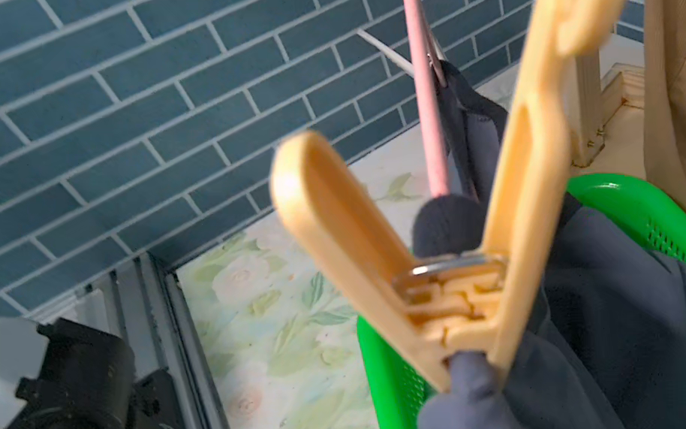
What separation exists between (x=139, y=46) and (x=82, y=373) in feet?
1.201

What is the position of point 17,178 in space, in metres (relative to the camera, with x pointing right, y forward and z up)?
(-0.336, 0.667, 0.035)

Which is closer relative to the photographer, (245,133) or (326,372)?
(326,372)

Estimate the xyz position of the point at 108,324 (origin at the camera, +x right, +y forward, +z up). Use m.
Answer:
(-0.256, 0.679, -0.120)

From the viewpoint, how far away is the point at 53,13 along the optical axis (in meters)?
0.605

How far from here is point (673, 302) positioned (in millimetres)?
290

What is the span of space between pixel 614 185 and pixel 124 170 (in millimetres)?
570

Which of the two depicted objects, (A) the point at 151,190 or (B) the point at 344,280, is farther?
(A) the point at 151,190

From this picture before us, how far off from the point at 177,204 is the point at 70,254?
0.127m

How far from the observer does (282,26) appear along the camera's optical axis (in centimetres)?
68.4

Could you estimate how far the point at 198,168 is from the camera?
73.2cm

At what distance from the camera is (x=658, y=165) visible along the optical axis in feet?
1.260

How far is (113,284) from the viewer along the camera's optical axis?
2.399 ft

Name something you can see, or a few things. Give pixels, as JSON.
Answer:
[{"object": "yellow clothespin", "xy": [523, 206]}]

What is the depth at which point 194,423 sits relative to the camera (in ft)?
1.716

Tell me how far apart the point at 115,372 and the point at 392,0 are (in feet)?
1.761

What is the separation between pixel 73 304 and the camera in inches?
29.00

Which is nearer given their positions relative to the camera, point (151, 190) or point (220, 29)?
point (220, 29)
